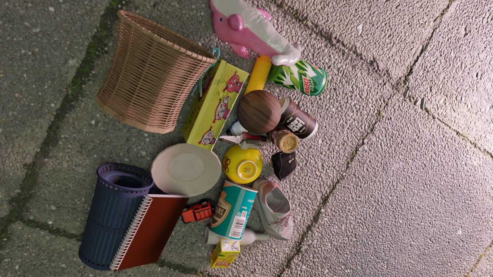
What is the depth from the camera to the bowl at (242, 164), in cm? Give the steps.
Edges: (221, 163), (263, 163)
Physical size parallel to the image plane ≈ 11.7 cm
Size in the image = 263 − 221 = 42 px
Focal length ≈ 350 px
Depth = focal length × physical size / size in the image = 350 × 11.7 / 42 = 97.5 cm
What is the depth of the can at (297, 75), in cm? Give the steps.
Edges: (271, 65), (325, 85)
Physical size parallel to the image plane ≈ 15.7 cm
Size in the image = √((325 − 271)² + (85 − 65)²) = 58 px
Depth = focal length × physical size / size in the image = 350 × 15.7 / 58 = 94.7 cm
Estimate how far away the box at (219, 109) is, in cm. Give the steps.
Edges: (231, 64), (191, 144)
Physical size parallel to the image plane ≈ 22.6 cm
Size in the image = √((231 − 191)² + (144 − 64)²) = 89 px
Depth = focal length × physical size / size in the image = 350 × 22.6 / 89 = 88.9 cm
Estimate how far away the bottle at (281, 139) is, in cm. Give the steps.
Edges: (273, 129), (295, 150)
Physical size parallel to the image plane ≈ 8.5 cm
Size in the image = √((295 − 273)² + (150 − 129)²) = 30 px
Depth = focal length × physical size / size in the image = 350 × 8.5 / 30 = 99.2 cm
